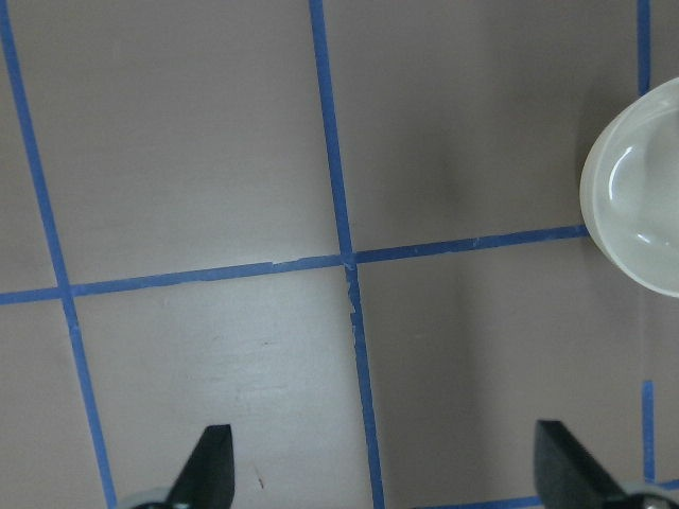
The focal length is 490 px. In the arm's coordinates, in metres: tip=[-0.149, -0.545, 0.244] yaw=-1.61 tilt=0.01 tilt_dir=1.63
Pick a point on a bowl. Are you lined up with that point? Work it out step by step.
Bowl: at (630, 172)
Where the gripper would land: (362, 291)
Offset right in the picture ≈ 0.215 m
Offset up in the picture ≈ 0.092 m
Picture right, in the arm's axes = (cos(yaw), sin(yaw)) = (cos(-1.61), sin(-1.61)) = (-0.039, -0.999)
Picture up, in the arm's axes = (-sin(yaw), cos(yaw)) = (0.999, -0.039)
Move = offset right * picture right + offset up * picture up = 0.215 * (-0.039, -0.999) + 0.092 * (0.999, -0.039) = (0.084, -0.218) m
New position = tip + move = (-0.149, -0.545) + (0.084, -0.218) = (-0.065, -0.763) m
Distance to move = sqrt(0.084^2 + (-0.218)^2) = 0.234 m
Lined up (within 0.02 m)? 0.234 >= 0.02, so no
